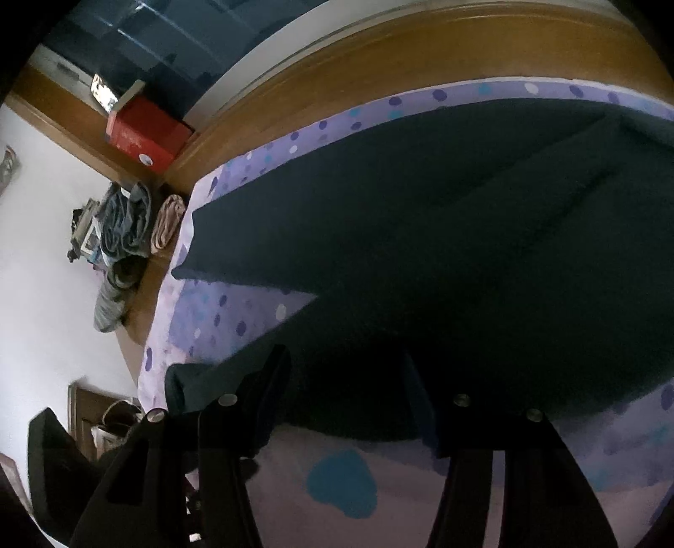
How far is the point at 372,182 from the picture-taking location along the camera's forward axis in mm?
158

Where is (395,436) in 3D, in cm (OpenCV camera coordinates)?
(2.8, 7.6, 10.8)

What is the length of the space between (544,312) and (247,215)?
0.246 metres

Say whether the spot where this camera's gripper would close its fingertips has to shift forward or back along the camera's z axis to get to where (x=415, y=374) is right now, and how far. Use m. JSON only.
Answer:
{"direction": "back", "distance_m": 0.039}

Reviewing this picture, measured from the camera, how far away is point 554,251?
0.297ft

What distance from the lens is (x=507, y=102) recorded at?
0.376 ft

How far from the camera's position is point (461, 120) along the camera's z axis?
0.131 metres

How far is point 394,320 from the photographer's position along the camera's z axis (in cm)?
12.3

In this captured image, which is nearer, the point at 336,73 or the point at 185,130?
the point at 336,73

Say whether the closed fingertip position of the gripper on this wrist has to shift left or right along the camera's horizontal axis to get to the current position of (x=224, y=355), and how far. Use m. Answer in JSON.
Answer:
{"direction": "left", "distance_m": 0.100}

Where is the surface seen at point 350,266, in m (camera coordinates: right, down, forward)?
(0.007, -0.008, 0.147)

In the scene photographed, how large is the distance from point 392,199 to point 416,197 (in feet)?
0.050

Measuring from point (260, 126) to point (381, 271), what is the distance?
0.249 meters

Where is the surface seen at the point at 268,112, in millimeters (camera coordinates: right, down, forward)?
(-78, -189, 238)

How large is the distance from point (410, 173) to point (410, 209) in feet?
0.083

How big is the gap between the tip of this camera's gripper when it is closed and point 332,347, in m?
0.007

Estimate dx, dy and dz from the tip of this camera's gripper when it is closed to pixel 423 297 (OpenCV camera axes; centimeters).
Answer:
(4.0, -2.9, -1.0)

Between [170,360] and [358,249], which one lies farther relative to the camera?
[170,360]

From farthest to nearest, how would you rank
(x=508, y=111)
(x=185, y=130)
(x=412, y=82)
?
(x=185, y=130) → (x=412, y=82) → (x=508, y=111)

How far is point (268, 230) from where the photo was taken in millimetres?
207

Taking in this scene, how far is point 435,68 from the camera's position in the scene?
0.148 meters

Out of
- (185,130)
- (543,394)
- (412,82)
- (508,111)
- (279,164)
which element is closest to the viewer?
(543,394)

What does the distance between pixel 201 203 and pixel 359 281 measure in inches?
12.92

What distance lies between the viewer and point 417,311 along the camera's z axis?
4.70 inches

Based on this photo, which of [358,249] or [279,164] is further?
[279,164]

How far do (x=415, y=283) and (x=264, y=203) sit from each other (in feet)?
0.532

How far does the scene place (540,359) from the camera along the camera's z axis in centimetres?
8.5
